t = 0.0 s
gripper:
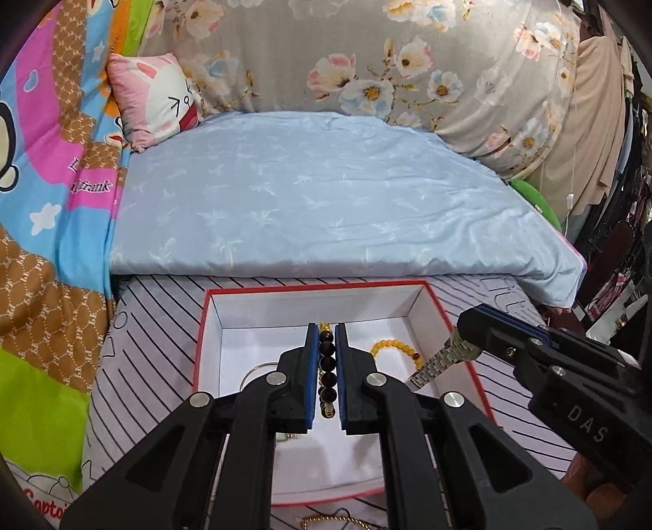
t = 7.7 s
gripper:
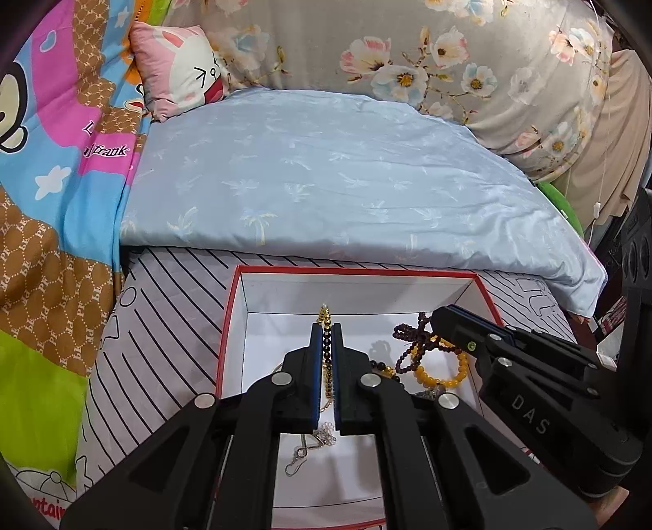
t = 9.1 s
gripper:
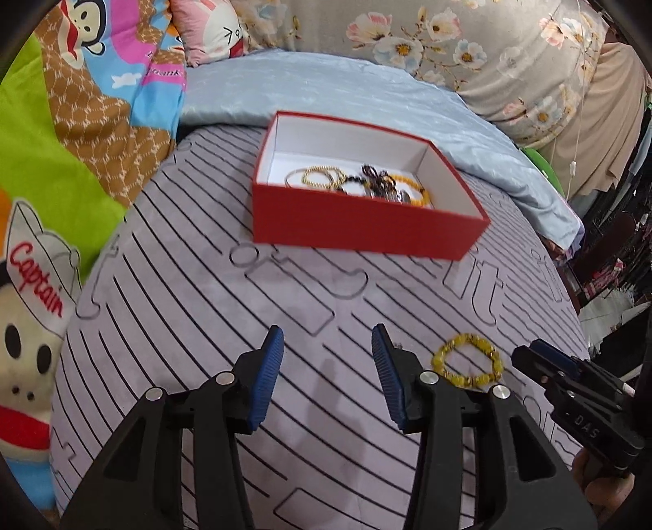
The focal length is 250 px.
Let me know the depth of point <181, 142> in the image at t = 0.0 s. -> 57.9 centimeters
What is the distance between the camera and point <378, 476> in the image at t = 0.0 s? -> 16.0 centimeters
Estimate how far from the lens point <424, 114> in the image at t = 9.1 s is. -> 54.8 centimeters
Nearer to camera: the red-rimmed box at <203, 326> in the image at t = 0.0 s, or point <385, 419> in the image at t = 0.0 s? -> point <385, 419> in the image at t = 0.0 s
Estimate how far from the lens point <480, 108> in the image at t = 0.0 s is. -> 78.7 centimeters
